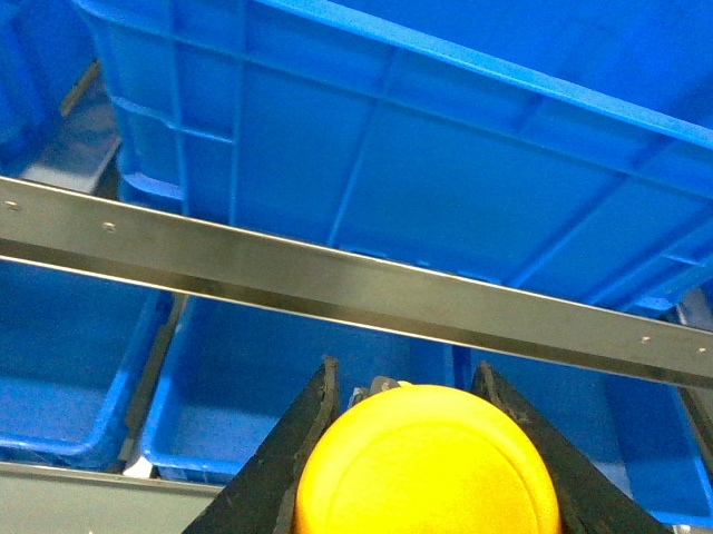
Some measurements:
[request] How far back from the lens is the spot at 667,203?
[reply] About 245 millimeters.
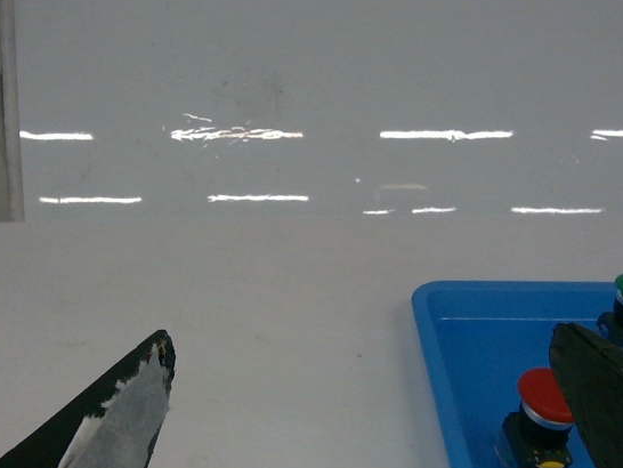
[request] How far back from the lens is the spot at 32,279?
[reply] About 514 millimeters.
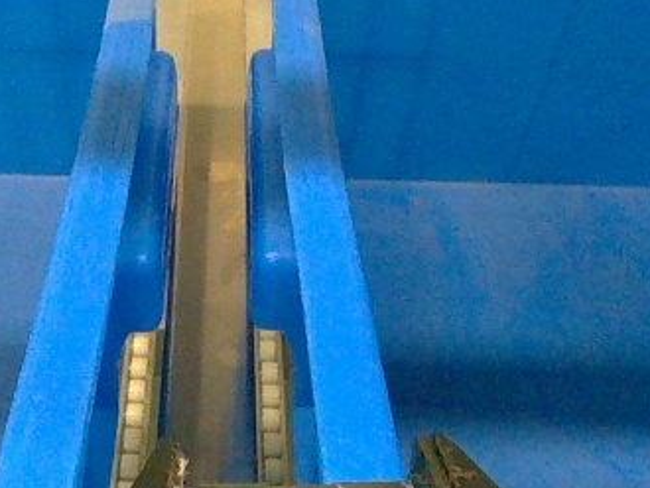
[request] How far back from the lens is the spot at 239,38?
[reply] About 518 millimeters.
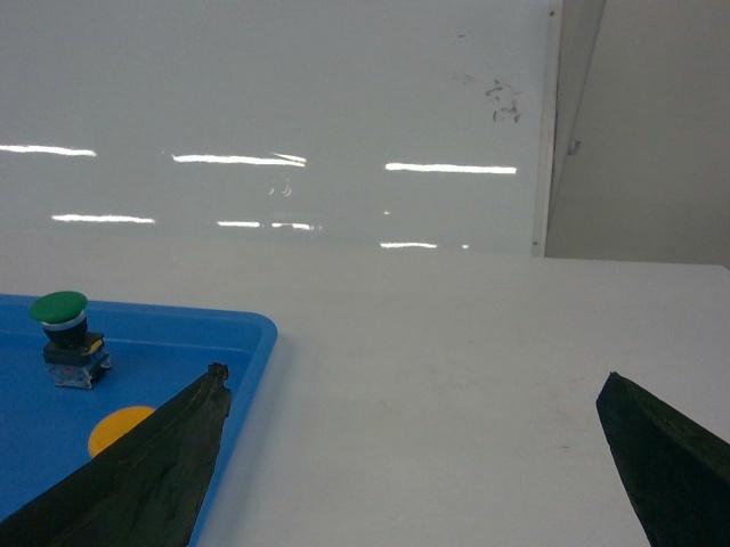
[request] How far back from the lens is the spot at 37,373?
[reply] About 383 millimeters.
